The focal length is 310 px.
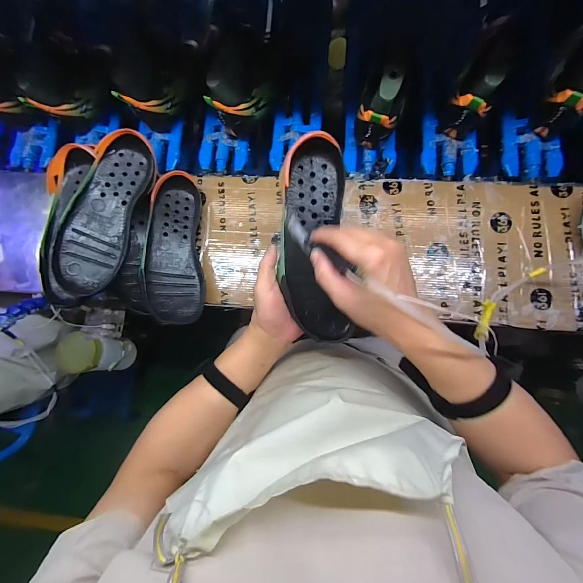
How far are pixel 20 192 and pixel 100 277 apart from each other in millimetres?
351

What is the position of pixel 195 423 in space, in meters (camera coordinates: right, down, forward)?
(-0.117, 0.161, 0.382)

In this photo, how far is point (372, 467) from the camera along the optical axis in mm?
224

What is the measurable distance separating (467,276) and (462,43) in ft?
1.778

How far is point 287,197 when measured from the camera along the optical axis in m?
0.393

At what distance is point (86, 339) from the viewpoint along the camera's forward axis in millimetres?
565

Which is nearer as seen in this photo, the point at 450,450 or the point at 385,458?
the point at 385,458

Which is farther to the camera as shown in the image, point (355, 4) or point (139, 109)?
point (355, 4)

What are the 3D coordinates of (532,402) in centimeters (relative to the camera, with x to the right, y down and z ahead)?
(25.2, 11.5, 32.6)

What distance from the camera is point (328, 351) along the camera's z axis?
455 mm

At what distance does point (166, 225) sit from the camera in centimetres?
52.0

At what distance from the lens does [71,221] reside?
1.517 feet

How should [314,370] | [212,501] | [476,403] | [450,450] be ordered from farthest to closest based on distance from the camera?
[314,370]
[476,403]
[450,450]
[212,501]

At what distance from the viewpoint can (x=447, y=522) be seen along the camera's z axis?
0.209 m

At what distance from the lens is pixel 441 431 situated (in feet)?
0.974

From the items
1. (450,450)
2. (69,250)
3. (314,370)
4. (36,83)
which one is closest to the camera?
(450,450)

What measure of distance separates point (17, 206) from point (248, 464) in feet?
2.294

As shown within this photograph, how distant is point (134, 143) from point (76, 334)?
354 millimetres

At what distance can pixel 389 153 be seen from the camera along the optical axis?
582 mm

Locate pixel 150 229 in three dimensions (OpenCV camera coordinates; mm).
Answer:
(-229, -101, 506)

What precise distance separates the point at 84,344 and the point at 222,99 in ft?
1.618

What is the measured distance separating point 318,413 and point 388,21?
82.1cm
